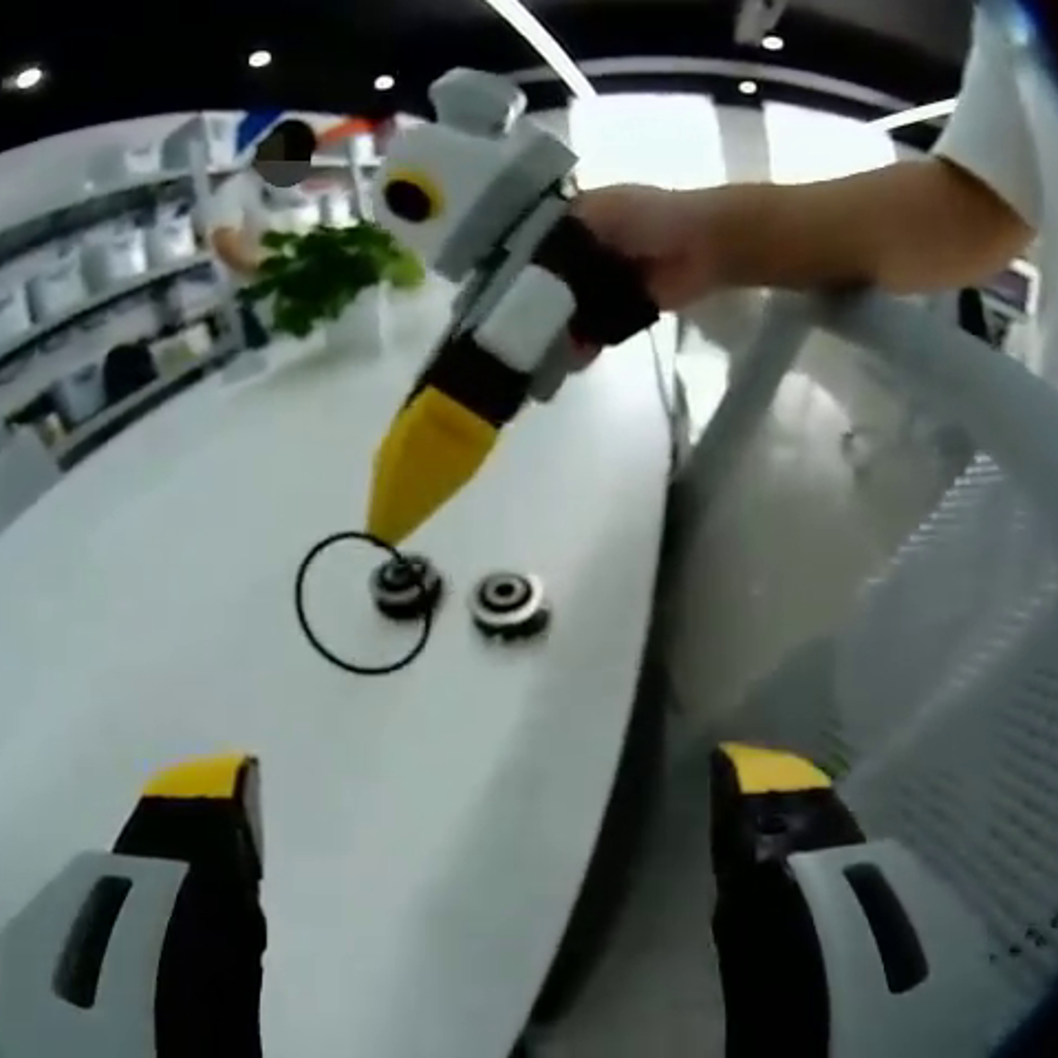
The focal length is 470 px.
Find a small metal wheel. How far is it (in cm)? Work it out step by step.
Position in the image: (508, 605)
Edge pixels: (472, 617), (544, 595)
Apparent size = sqrt((544 - 472)^2 + (617 - 595)^2) = 75 px
Actual size: about 4.0 cm
Distance = focal length * actual size / apparent size = 470 * 4.0 / 75 = 25.1 cm
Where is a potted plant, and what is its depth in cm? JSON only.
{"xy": [320, 274], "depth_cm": 72.1}
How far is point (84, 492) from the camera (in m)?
0.617
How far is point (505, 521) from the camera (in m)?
0.334
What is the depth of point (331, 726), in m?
0.220
